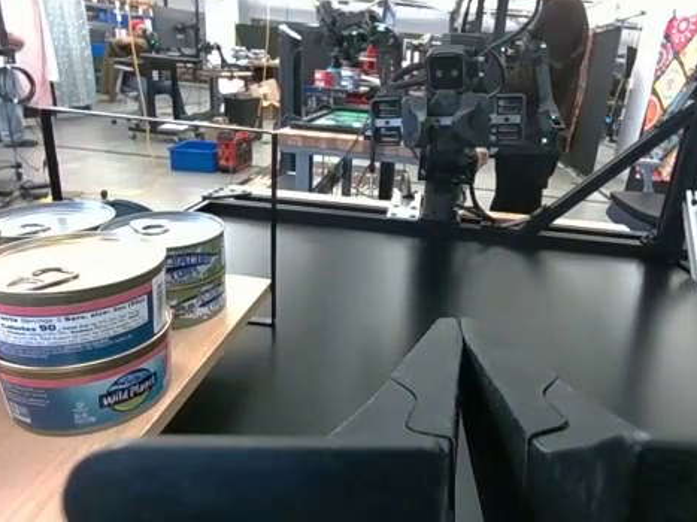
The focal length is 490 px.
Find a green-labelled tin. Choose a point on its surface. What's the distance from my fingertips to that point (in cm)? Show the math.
Where the fingertips would meet: at (463, 342), depth: about 11.0 cm
Green-labelled tin: at (194, 300), depth: about 35.3 cm
Forward = object depth - fingertip depth = 35.3 - 11.0 = 24.3 cm
Right of the fingertips: about -17.4 cm
Down from the fingertips: about 1.2 cm
Distance = sqrt(forward^2 + right^2 + down^2) = sqrt(24.3^2 + (-17.4)^2 + 1.2^2) = 29.9 cm
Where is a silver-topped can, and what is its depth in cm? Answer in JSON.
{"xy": [61, 217], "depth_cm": 36.6}
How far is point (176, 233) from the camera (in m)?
0.361
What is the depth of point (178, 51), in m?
4.257
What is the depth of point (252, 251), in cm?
61.8
